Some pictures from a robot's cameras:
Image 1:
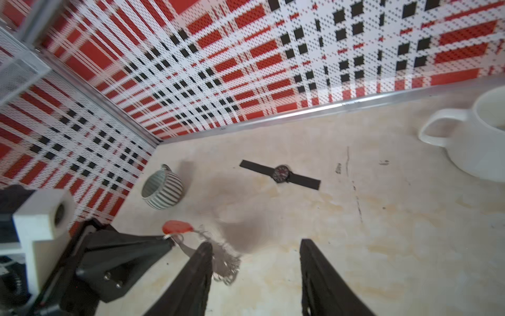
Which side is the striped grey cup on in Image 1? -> Left.
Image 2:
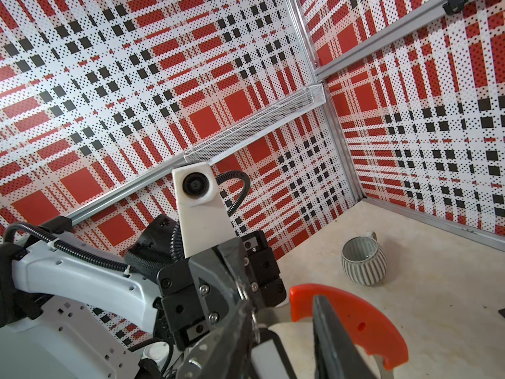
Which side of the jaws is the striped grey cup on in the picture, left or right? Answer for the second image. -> Right.
